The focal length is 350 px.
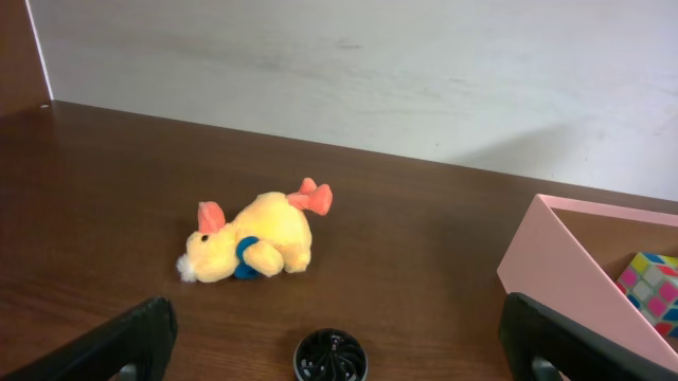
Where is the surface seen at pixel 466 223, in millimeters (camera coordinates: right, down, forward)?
(168, 43, 458)

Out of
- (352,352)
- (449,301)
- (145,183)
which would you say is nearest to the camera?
(352,352)

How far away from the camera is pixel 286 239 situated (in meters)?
0.308

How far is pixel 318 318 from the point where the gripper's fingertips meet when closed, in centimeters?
21.4

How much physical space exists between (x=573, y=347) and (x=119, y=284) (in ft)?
1.090

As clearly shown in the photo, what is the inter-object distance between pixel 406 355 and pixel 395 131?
401 mm

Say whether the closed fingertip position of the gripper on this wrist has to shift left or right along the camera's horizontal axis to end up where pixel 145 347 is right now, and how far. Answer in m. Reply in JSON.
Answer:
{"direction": "left", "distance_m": 0.046}

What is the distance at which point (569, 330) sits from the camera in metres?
0.070

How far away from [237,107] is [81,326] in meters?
0.421

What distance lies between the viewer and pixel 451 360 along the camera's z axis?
0.912ft

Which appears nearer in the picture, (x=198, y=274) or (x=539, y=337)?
(x=539, y=337)

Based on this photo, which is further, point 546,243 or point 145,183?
point 145,183

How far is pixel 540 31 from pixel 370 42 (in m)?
0.252

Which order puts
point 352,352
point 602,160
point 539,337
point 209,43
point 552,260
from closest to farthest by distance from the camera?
point 539,337
point 352,352
point 552,260
point 209,43
point 602,160

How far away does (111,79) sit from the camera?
59.3 cm

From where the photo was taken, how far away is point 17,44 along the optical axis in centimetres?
55.5

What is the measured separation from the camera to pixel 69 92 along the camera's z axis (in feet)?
2.001

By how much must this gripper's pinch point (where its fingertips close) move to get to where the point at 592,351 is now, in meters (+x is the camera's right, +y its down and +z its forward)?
(0.047, -0.004, -0.033)

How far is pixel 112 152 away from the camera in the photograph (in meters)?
0.483

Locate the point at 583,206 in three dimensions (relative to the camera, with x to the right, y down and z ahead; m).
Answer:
(0.231, 0.015, 0.325)

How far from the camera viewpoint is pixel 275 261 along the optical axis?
30.4cm

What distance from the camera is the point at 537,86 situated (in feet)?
1.783

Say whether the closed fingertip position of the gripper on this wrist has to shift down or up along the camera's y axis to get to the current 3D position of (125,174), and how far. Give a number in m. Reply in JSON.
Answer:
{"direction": "up", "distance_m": 0.056}

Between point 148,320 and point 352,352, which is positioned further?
point 352,352

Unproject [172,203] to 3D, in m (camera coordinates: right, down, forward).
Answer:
(-0.198, 0.014, 0.402)

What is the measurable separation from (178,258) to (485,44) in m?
0.509

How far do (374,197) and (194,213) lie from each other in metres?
0.234
